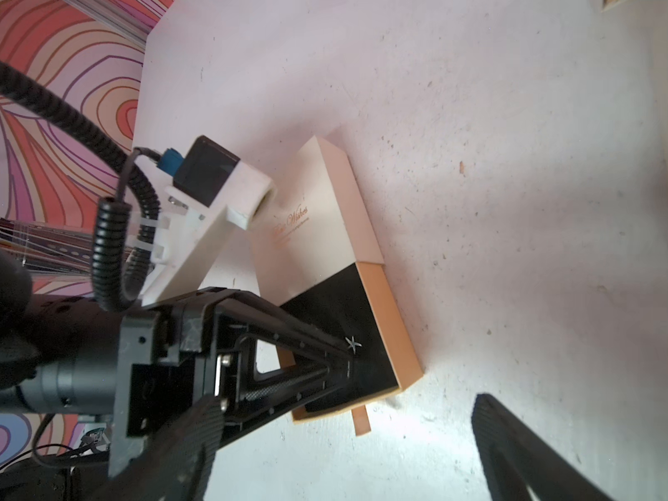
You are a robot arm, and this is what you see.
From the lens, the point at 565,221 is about 13.3 centimeters away.
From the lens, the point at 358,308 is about 18.0 centimeters away.
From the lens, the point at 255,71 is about 33.7 centimeters away.
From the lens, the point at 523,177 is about 14.7 centimeters away.
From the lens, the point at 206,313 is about 14.4 centimeters away.
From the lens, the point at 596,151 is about 12.8 centimeters away.
